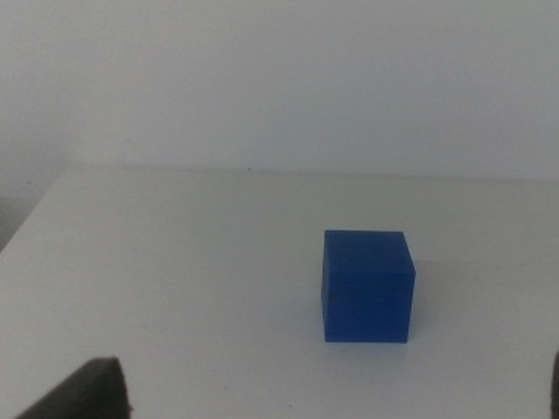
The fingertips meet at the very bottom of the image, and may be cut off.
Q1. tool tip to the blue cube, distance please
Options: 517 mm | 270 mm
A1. 270 mm

